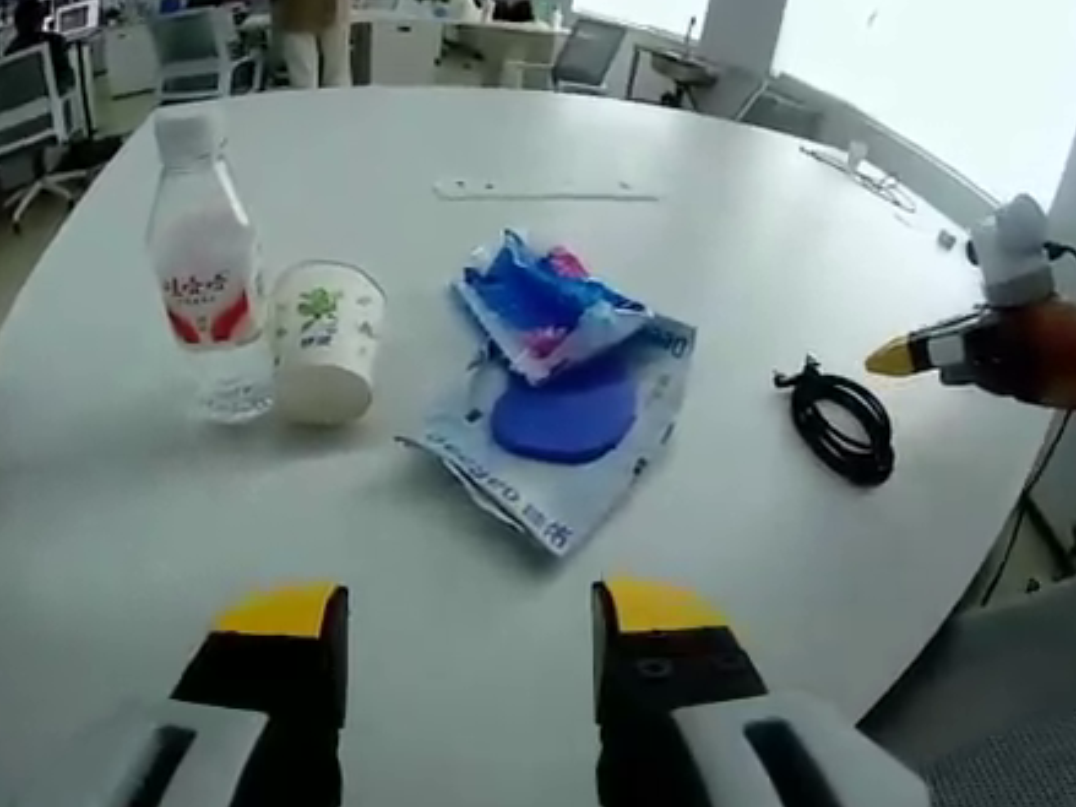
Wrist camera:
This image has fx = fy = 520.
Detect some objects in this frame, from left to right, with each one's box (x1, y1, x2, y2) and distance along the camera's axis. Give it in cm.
- clear plastic water bottle: [147, 105, 275, 424]; 20.3 cm
- office chair: [150, 5, 260, 103]; 201.1 cm
- white paper cup: [154, 103, 225, 167]; 17.7 cm
- white paper cup: [272, 260, 387, 427]; 26.6 cm
- blue snack wrapper: [400, 316, 696, 557]; 25.6 cm
- blue snack wrapper: [453, 231, 652, 385]; 33.7 cm
- blue plastic lid: [490, 353, 637, 464]; 30.1 cm
- office chair: [502, 17, 627, 96]; 227.5 cm
- coiled black cable: [775, 358, 895, 488]; 28.9 cm

